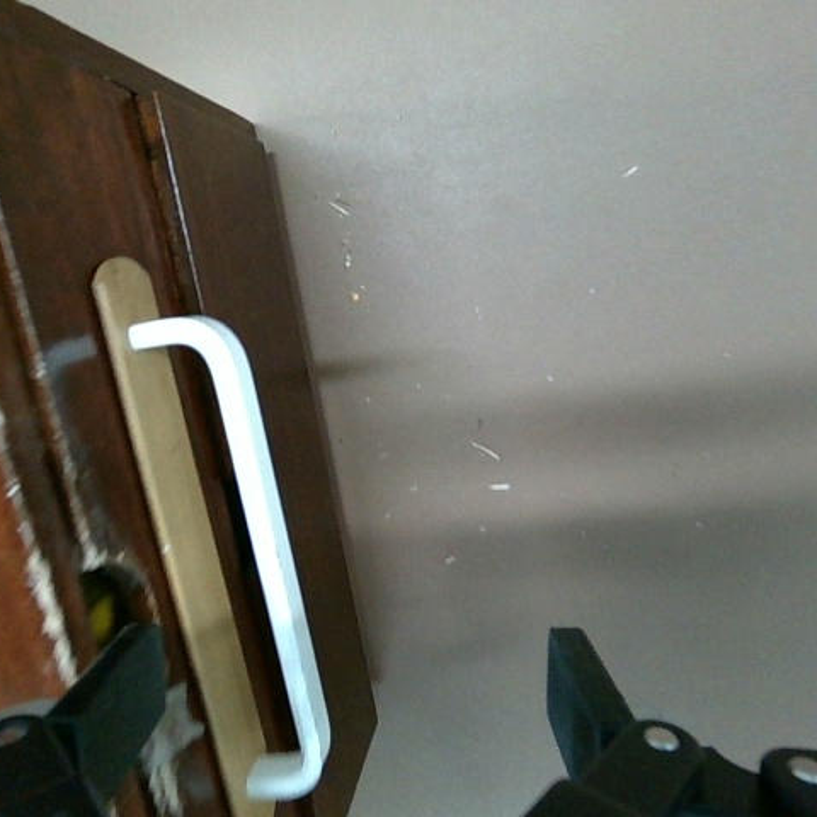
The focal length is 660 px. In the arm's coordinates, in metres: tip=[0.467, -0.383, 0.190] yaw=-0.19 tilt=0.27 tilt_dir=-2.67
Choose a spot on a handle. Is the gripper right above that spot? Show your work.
Handle: at (259, 513)
Going straight down, the gripper lands at: (434, 442)
Gap right in the image ≈ -0.034 m
Gap up in the image ≈ 0.023 m (as if seen from straight overhead; perspective puts the point's pixel below the landing spot)
Image right, in the arm's axes = (cos(yaw), sin(yaw)) = (cos(-0.19), sin(-0.19)) = (0.982, -0.189)
Image up, in the arm's axes = (-sin(yaw), cos(yaw)) = (0.189, 0.982)
Move = gap right × image right + gap up × image up = -0.034 × (0.982, -0.189) + 0.023 × (0.189, 0.982) = (-0.029, 0.029) m
New position = tip + move = (0.467, -0.383) + (-0.029, 0.029) = (0.438, -0.354) m
Length of the move = √((-0.029)² + 0.029²) = 0.041 m
Lined up (within 0.02 m)? 0.041 ≥ 0.02, so no
